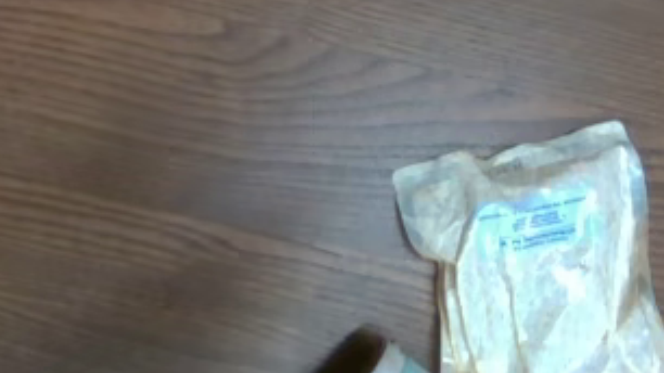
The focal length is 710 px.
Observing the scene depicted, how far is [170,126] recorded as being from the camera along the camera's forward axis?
42.5cm

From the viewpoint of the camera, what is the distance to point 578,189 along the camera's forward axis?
1.390 feet

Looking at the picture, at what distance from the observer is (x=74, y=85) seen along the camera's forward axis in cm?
41.9

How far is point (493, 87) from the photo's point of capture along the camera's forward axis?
0.448 meters

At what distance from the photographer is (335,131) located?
0.436 m

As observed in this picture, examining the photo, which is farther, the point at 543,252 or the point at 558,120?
the point at 558,120

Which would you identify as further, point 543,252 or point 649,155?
point 649,155

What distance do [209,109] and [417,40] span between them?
13.8 centimetres

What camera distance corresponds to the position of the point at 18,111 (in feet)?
1.363

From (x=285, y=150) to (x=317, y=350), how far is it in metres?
0.122

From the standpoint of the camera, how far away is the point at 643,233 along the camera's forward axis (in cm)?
44.4

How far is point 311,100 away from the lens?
43.5 centimetres

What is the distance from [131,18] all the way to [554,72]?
0.884 feet

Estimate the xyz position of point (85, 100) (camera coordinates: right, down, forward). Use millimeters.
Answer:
(-149, -52, 420)

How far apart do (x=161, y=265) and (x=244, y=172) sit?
0.243 feet

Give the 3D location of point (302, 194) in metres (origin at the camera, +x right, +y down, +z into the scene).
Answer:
(-0.018, 0.004, 0.433)

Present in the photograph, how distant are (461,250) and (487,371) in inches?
2.87

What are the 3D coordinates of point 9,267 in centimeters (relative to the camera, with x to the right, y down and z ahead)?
(-19.0, 4.8, 41.3)

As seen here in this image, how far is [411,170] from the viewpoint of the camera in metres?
0.440

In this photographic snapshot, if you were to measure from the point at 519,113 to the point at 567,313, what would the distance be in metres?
0.125
